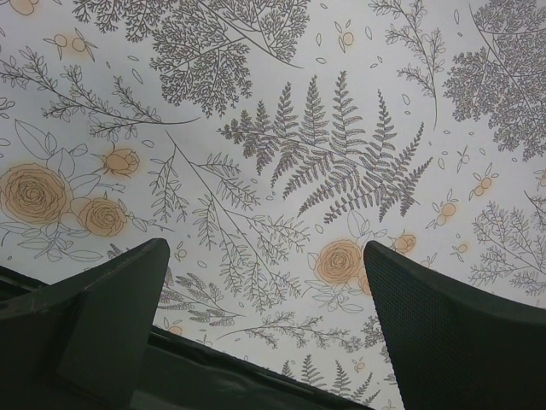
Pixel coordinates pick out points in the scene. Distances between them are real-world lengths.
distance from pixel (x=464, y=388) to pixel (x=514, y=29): 25.7 cm
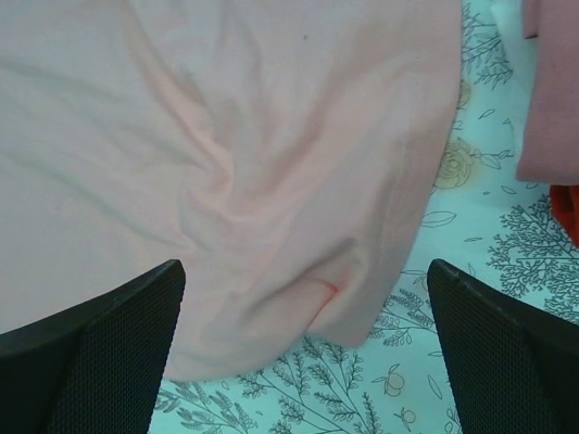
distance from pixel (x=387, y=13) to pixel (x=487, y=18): 5.7 cm
